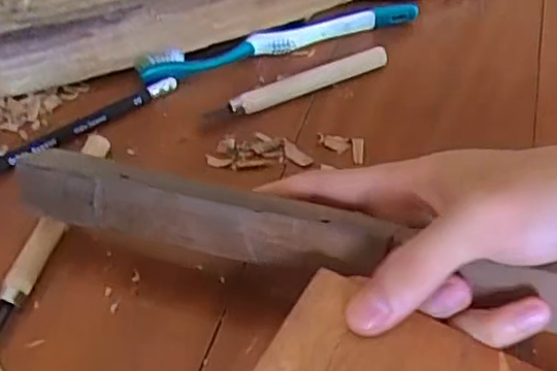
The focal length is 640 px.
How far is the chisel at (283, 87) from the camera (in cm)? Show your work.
Edges: (203, 120), (387, 53)
Actual size across the view ≈ 11.5 cm
Size in pixels = √((387 - 203)² + (120 - 53)²) = 196 px
Distance from the camera = focal length · actual size / size in pixels = 640 · 11.5 / 196 = 37.6 cm
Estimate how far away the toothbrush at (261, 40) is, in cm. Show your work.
Edges: (139, 75), (419, 10)
Actual size across the view ≈ 18.4 cm
Size in pixels = √((419 - 139)² + (75 - 10)²) = 287 px
Distance from the camera = focal length · actual size / size in pixels = 640 · 18.4 / 287 = 41.0 cm
